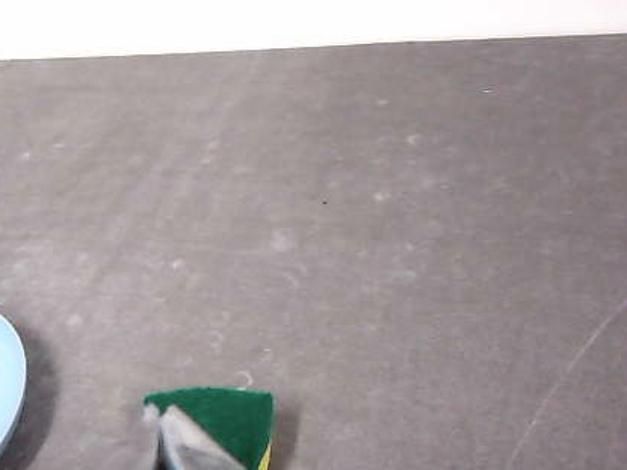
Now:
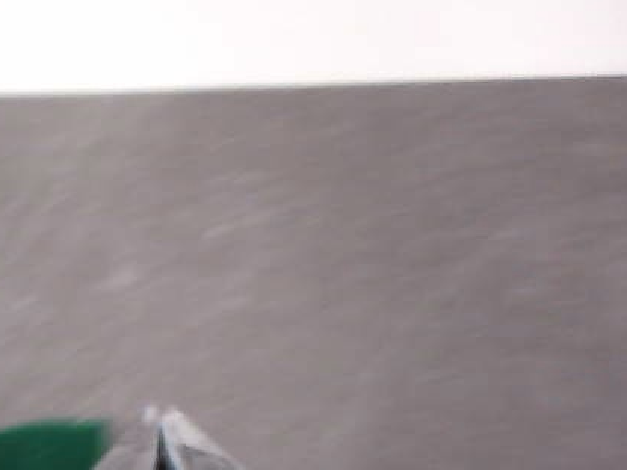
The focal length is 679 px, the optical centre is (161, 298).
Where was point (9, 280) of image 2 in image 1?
[162, 241]
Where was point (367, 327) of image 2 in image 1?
[562, 306]
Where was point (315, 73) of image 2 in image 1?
[486, 27]
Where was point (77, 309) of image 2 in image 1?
[233, 273]
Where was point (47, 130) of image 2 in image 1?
[193, 91]
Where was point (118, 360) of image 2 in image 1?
[279, 328]
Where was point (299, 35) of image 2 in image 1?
out of view
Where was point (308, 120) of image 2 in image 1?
[480, 78]
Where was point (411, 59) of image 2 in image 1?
[601, 12]
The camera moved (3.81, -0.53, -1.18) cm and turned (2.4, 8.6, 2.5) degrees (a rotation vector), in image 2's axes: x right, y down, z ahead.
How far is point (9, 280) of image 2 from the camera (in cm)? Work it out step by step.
In image 1: (162, 241)
Lens distortion: small
With the camera's turn undone = (162, 241) rotated by (-2.4, -8.6, -2.5) degrees = (58, 271)
Parallax in x = 58 − 9 = 49 px
Pixels from centre = 58 − 161 = -103 px
Depth = (focal length × move right − pixels from centre × move ahead) ÷ parallax = (679 × 3.81 − (-103) × (-1.18)) ÷ 49 = (2586.99 − 121.54) ÷ 49 = 2465.45 ÷ 49 = 50.3 cm
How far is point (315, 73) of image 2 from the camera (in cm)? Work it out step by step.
In image 1: (486, 27)
Lens distortion: small
With the camera's turn undone = (486, 27) rotated by (-2.4, -8.6, -2.5) degrees = (354, 63)
Parallax in x = 354 − 315 = 39 px
Pixels from centre = 354 − 161 = 193 px
Depth = (focal length × move right − pixels from centre × move ahead) ÷ parallax = (679 × 3.81 − 193 × (-1.18)) ÷ 39 = (2586.99 − (-227.74)) ÷ 39 = 2814.73 ÷ 39 = 72.2 cm
